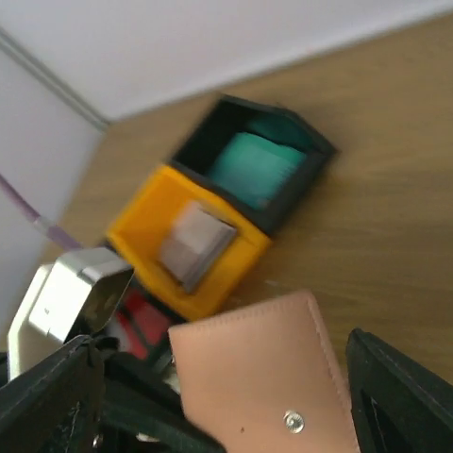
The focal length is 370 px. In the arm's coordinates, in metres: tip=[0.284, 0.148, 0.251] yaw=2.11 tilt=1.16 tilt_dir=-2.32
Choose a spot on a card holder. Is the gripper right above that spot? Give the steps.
Card holder: at (262, 384)
Where the gripper would land: (335, 404)
Error right in the picture ≈ -0.031 m
Error up in the picture ≈ 0.011 m
Picture right, in the arm's axes = (cos(yaw), sin(yaw)) = (cos(2.11), sin(2.11)) = (-0.513, 0.858)
Picture up, in the arm's axes = (-sin(yaw), cos(yaw)) = (-0.858, -0.513)
Move = error right × picture right + error up × picture up = -0.031 × (-0.513, 0.858) + 0.011 × (-0.858, -0.513) = (0.006, -0.032) m
Target = tip + move = (0.284, 0.148) + (0.006, -0.032) = (0.290, 0.116) m
Length of the move = √(0.006² + (-0.032)²) = 0.033 m
Lined up (within 0.02 m)? 0.033 ≥ 0.02, so no
